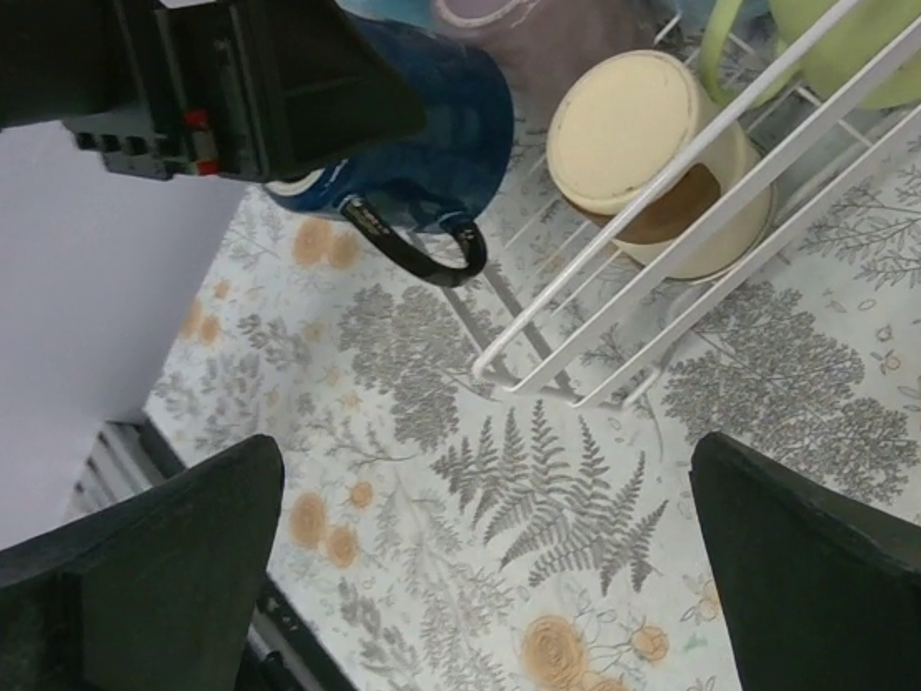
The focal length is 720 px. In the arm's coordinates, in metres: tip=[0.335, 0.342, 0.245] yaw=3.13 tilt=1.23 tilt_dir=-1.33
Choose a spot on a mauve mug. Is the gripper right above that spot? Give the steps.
Mauve mug: pixel (553, 10)
Spot straight below the gripper: (789, 509)
Offset right in the image ≈ -0.044 m
Offset up in the image ≈ 0.213 m
Image right, in the arm's axes = (cos(yaw), sin(yaw)) = (cos(3.13), sin(3.13)) = (-1.000, 0.012)
Image up, in the arm's axes = (-sin(yaw), cos(yaw)) = (-0.012, -1.000)
Move = offset right * image right + offset up * image up = -0.044 * (-1.000, 0.012) + 0.213 * (-0.012, -1.000) = (0.041, -0.214) m
Goal = tip + move = (0.335, 0.342) + (0.041, -0.214) = (0.376, 0.128) m
Distance to move = sqrt(0.041^2 + (-0.214)^2) = 0.218 m
Lined up (within 0.02 m)? 0.218 >= 0.02, so no
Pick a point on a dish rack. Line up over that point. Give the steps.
Dish rack: pixel (578, 345)
Spot straight below the gripper: (789, 509)
Offset right in the image ≈ -0.050 m
Offset up in the image ≈ 0.063 m
Image right, in the arm's axes = (cos(yaw), sin(yaw)) = (cos(3.13), sin(3.13)) = (-1.000, 0.012)
Image up, in the arm's axes = (-sin(yaw), cos(yaw)) = (-0.012, -1.000)
Move = offset right * image right + offset up * image up = -0.050 * (-1.000, 0.012) + 0.063 * (-0.012, -1.000) = (0.049, -0.064) m
Goal = tip + move = (0.335, 0.342) + (0.049, -0.064) = (0.384, 0.278) m
Distance to move = sqrt(0.049^2 + (-0.064)^2) = 0.081 m
Lined up before the move (within 0.02 m)? 0.081 >= 0.02, so no
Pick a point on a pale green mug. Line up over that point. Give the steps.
Pale green mug: pixel (878, 27)
Spot straight below the gripper: (789, 509)
Offset right in the image ≈ 0.075 m
Offset up in the image ≈ 0.157 m
Image right, in the arm's axes = (cos(yaw), sin(yaw)) = (cos(3.13), sin(3.13)) = (-1.000, 0.012)
Image up, in the arm's axes = (-sin(yaw), cos(yaw)) = (-0.012, -1.000)
Move = offset right * image right + offset up * image up = 0.075 * (-1.000, 0.012) + 0.157 * (-0.012, -1.000) = (-0.077, -0.156) m
Goal = tip + move = (0.335, 0.342) + (-0.077, -0.156) = (0.258, 0.186) m
Distance to move = sqrt((-0.077)^2 + (-0.156)^2) = 0.174 m
Lined up before the move (within 0.02 m)? 0.174 >= 0.02, so no
